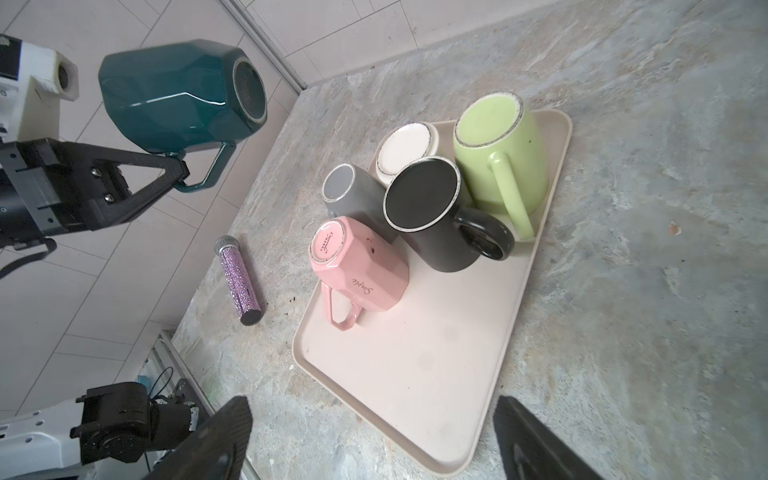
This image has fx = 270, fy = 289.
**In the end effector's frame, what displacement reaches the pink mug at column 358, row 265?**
Left by 0.8 centimeters, down by 4.3 centimeters, forward by 18.3 centimeters.

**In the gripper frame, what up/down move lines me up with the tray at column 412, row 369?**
Down by 14.8 centimeters.

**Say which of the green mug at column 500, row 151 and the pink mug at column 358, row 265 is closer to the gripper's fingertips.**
The pink mug.

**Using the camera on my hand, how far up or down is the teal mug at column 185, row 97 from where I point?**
Up by 9.9 centimeters.

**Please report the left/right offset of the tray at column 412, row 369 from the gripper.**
Right by 5.0 centimeters.

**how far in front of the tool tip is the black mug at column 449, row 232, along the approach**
~17.2 centimeters.

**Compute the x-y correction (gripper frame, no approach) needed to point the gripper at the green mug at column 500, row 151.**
Right by 11.3 centimeters, up by 6.2 centimeters.

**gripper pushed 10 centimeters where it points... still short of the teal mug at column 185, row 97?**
Yep.

